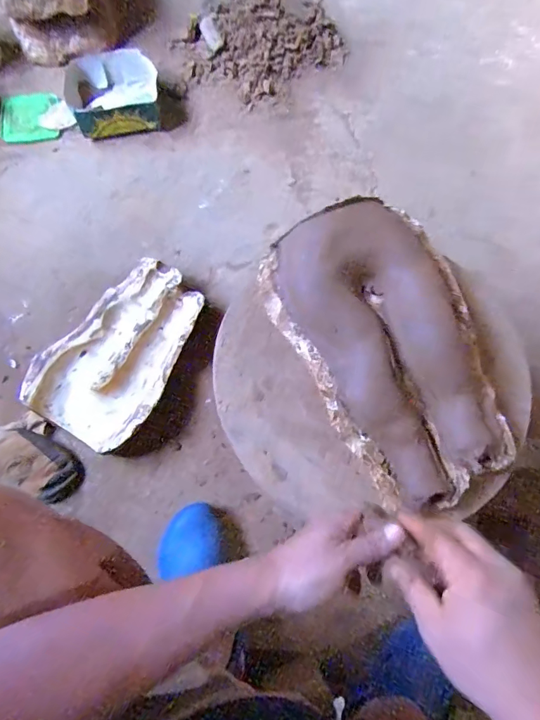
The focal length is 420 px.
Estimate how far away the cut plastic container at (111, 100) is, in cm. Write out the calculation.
Edge pixels: (63, 93), (158, 93)
Real size: about 22.4 cm
Size in the image = 158 - 63 = 95 px
Distance from the camera = focal length * real size / size in the image = 420 * 22.4 / 95 = 99.0 cm
